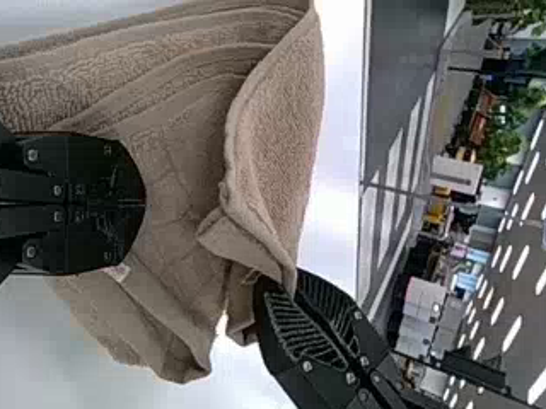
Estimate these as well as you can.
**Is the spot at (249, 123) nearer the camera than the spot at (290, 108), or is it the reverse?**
spot at (249, 123)

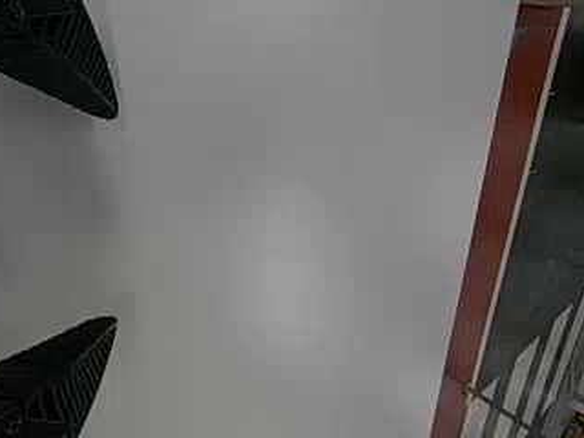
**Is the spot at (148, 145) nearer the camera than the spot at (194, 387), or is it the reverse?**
spot at (148, 145)

